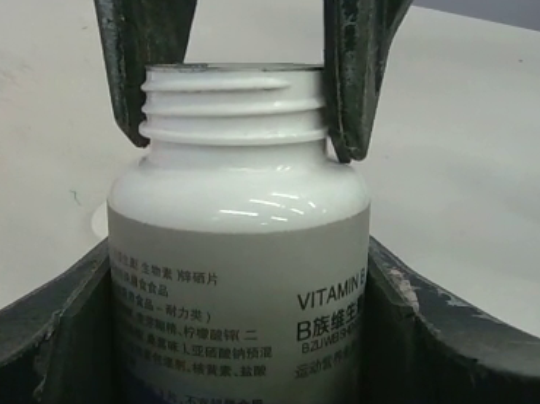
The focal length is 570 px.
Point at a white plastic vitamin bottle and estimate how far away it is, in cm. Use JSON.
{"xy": [238, 225], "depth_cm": 8.6}
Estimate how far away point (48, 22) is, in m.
0.553
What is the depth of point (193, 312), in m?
0.089
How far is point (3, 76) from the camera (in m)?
0.481
